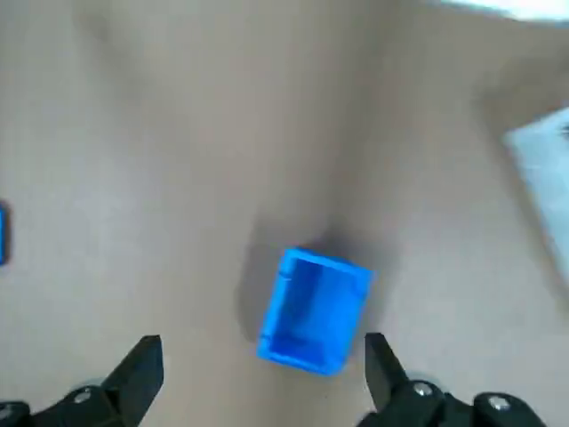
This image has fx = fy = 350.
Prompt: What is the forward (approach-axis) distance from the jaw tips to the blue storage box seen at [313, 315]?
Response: 35.7 cm

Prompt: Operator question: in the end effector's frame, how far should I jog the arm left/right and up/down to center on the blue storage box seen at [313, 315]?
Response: 5.0 cm to the right, 14.1 cm down

